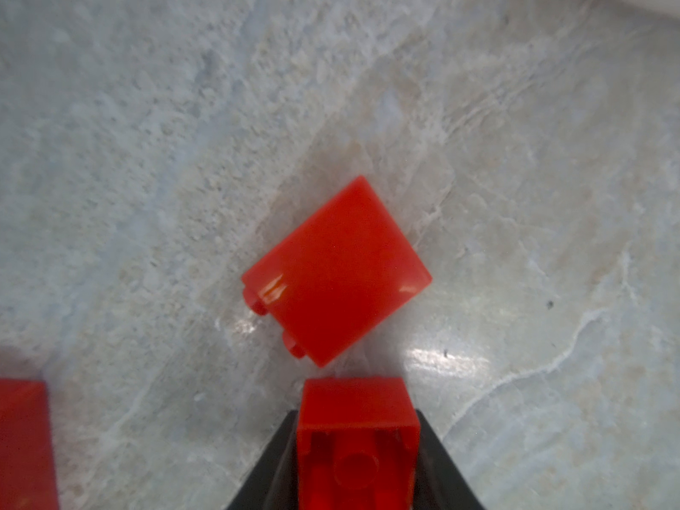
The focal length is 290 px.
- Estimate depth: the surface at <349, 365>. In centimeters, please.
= 9.5
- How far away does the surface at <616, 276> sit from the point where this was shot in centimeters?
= 9.0
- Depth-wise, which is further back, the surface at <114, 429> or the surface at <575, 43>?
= surface at <114, 429>
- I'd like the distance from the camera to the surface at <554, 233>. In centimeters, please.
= 8.7
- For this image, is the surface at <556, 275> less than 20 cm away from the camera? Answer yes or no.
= yes
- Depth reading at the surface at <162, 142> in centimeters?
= 7.9
